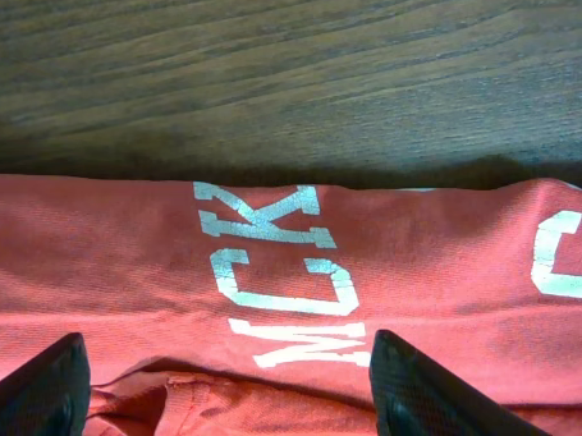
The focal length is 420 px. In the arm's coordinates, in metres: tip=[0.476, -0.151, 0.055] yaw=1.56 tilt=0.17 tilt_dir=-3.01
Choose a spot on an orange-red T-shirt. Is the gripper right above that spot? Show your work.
Orange-red T-shirt: pixel (227, 289)
Spot straight below the gripper: (232, 294)
Gap right in the image ~ -0.002 m
Gap up in the image ~ 0.001 m
Image right, in the arm's axes = (cos(yaw), sin(yaw)) = (cos(1.56), sin(1.56)) = (0.011, 1.000)
Image up, in the arm's axes = (-sin(yaw), cos(yaw)) = (-1.000, 0.011)
Move = gap right * image right + gap up * image up = -0.002 * (0.011, 1.000) + 0.001 * (-1.000, 0.011) = (-0.001, -0.002) m
New position = tip + move = (0.476, -0.151) + (-0.001, -0.002) = (0.475, -0.153) m
Length of the move = sqrt((-0.001)**2 + (-0.002)**2) = 0.002 m
Lined up (within 0.02 m)? 0.002 < 0.02, so yes
